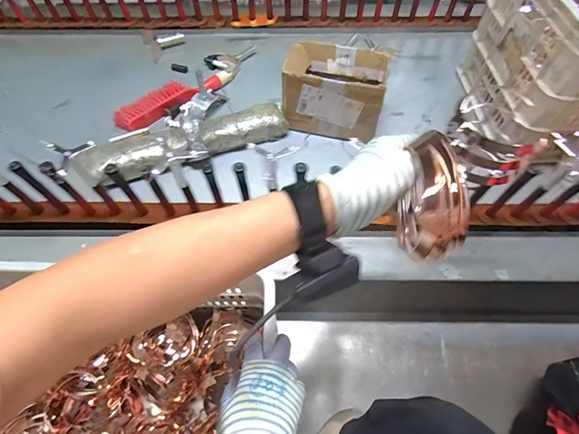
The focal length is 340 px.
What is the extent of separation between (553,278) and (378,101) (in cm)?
44.3

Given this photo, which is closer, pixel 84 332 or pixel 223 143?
pixel 84 332

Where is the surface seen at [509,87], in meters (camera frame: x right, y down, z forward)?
(0.448, -0.263, 0.688)

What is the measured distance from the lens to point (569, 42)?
544 millimetres

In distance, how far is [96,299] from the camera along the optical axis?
231 millimetres

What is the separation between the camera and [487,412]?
2.052 feet

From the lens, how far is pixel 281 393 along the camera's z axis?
39.7cm

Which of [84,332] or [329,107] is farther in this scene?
[329,107]

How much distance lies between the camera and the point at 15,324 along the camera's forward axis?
208mm

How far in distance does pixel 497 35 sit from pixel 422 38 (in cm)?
26.7

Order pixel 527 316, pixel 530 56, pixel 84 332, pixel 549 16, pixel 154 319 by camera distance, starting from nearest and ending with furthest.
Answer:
pixel 84 332, pixel 154 319, pixel 549 16, pixel 530 56, pixel 527 316

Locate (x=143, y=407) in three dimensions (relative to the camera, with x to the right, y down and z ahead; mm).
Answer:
(-275, 359, 637)

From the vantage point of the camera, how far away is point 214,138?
0.710m

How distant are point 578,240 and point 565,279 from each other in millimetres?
99

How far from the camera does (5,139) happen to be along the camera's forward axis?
1.717 feet

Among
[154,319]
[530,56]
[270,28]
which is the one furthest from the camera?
[270,28]

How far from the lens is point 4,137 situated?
1.712ft

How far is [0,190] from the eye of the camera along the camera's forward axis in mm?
602

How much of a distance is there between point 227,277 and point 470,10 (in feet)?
3.402

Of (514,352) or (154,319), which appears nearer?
(154,319)

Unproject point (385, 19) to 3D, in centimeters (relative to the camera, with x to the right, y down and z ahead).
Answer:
(26.9, -55.1, 94.4)

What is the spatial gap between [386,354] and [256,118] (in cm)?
56.2

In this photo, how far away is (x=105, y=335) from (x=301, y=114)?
1.962 feet
